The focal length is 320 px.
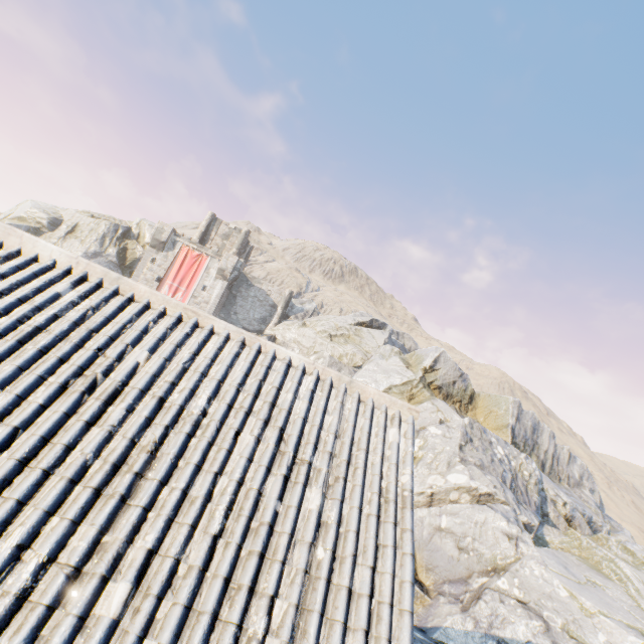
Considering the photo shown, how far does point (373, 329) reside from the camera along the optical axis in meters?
36.7

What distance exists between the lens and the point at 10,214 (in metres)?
37.7

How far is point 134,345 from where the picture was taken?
3.24 metres

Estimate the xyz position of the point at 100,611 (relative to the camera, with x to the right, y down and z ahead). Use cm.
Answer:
(-138, 180, 200)

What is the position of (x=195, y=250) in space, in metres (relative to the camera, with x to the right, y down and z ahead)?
(-13.64, -7.77, 34.78)

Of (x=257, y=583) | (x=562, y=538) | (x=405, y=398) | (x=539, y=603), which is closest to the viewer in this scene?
(x=257, y=583)

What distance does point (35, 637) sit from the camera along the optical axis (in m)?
1.83

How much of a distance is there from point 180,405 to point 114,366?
28.9 inches

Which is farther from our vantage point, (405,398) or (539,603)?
(405,398)

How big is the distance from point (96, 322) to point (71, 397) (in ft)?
2.78

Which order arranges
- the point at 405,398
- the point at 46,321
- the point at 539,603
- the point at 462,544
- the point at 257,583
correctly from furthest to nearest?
the point at 405,398, the point at 462,544, the point at 539,603, the point at 46,321, the point at 257,583

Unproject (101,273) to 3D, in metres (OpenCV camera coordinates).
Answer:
(-2.49, -0.55, 3.63)

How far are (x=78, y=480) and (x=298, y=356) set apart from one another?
2.24 m

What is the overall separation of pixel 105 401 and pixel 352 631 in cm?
266

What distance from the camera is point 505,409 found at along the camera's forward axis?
934 inches

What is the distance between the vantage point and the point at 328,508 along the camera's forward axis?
2.89 metres

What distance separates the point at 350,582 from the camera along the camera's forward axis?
255cm

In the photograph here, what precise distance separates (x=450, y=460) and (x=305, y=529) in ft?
44.3

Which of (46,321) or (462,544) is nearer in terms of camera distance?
(46,321)

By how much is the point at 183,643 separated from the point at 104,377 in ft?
6.83

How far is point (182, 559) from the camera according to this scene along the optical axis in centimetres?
230

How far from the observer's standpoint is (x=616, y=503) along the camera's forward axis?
47.4 m

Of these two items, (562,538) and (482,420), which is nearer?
(562,538)
